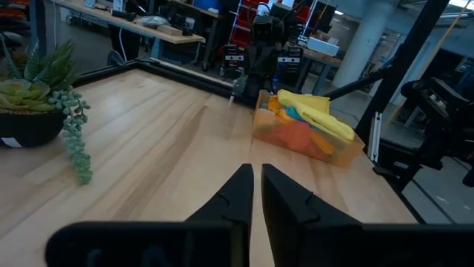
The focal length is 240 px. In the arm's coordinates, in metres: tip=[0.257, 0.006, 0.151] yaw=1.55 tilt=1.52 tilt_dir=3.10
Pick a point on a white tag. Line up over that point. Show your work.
White tag: at (10, 142)
Going straight down, the gripper lands: below the picture
Error right in the picture: about -0.259 m
Error up in the picture: about 0.172 m
Picture right, in the arm's axes = (cos(yaw), sin(yaw)) = (cos(1.55), sin(1.55)) = (0.021, 1.000)
Picture up, in the arm's axes = (-sin(yaw), cos(yaw)) = (-1.000, 0.021)
Move = error right * picture right + error up * picture up = -0.259 * (0.021, 1.000) + 0.172 * (-1.000, 0.021) = (-0.177, -0.255) m
Target = tip + move = (0.257, 0.006) + (-0.177, -0.255) = (0.080, -0.249) m
Length of the move = sqrt((-0.177)^2 + (-0.255)^2) = 0.310 m
Already lined up (within 0.02 m)? 0.310 >= 0.02, so no
